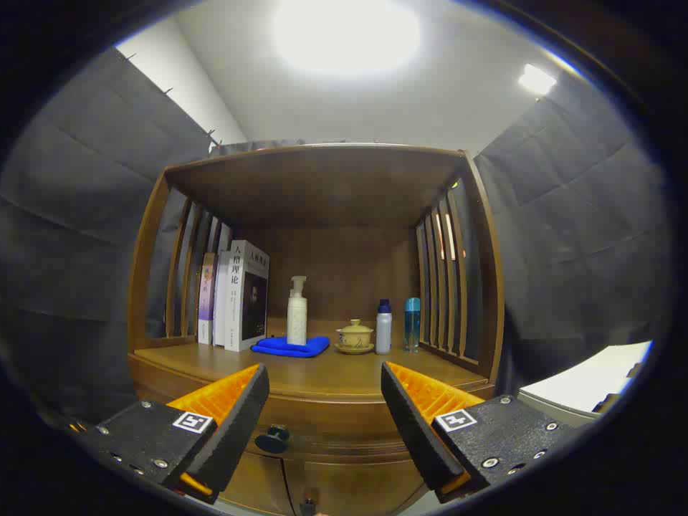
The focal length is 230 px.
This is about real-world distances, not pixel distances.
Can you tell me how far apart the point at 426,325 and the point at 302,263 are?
371 mm

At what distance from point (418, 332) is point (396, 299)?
0.428ft

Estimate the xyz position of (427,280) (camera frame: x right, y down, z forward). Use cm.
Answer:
(21.4, 6.4, 57.2)

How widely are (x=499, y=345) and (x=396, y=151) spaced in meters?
0.343

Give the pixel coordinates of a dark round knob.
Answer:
[272, 438]

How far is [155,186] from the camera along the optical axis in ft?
1.014

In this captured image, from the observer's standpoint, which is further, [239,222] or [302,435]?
[239,222]

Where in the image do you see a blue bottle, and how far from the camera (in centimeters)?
(411,323), 50.1 centimeters

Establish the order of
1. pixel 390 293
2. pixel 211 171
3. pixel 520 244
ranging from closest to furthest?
pixel 211 171 < pixel 390 293 < pixel 520 244

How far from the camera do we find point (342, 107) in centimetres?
190.5

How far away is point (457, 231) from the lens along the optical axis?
0.379 m

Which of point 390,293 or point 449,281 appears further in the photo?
point 390,293

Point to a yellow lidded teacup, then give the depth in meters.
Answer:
[354, 337], 0.463 meters

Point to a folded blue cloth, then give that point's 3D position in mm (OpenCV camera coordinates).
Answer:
[286, 349], at (-112, 208, 423)

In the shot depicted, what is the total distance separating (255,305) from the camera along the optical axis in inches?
19.79

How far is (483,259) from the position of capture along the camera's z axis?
28.9 cm

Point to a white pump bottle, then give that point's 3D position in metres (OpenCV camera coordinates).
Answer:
[297,312], at (-0.099, 0.136, 0.489)

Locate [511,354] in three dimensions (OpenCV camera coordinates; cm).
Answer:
(92.6, 57.3, 92.1)

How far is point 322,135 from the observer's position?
2.329m

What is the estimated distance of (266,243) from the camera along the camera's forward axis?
0.642 metres

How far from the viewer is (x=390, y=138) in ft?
7.638

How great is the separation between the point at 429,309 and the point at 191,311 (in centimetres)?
53.4
